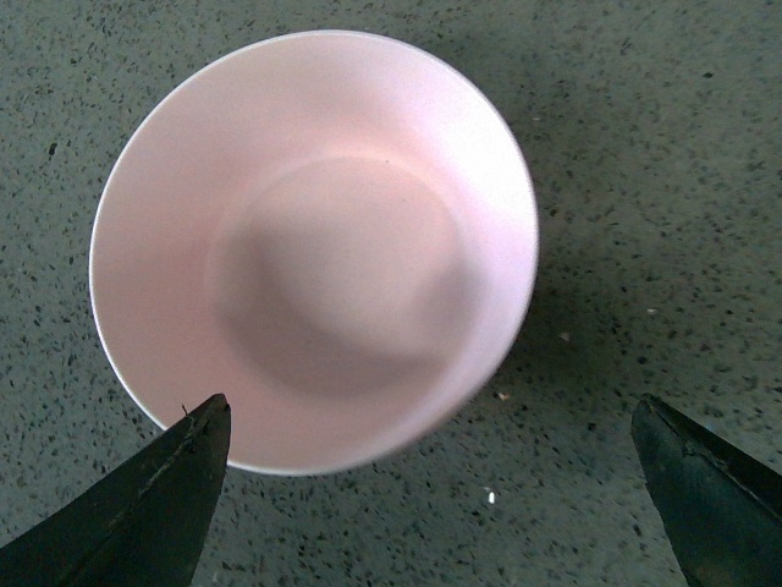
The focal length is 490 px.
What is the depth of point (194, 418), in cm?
8.9
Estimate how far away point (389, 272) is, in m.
0.163
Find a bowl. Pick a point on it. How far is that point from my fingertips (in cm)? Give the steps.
Where the fingertips would meet: pixel (429, 408), depth ≈ 10.0 cm
Bowl: pixel (313, 250), depth ≈ 16.8 cm
Forward = object depth - fingertip depth = 16.8 - 10.0 = 6.8 cm
Right of the fingertips ≈ -3.5 cm
Down from the fingertips ≈ -4.0 cm
Distance = √(forward² + right² + down²) = √(6.8² + (-3.5)² + (-4.0)²) = 8.6 cm
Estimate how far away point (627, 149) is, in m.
0.162
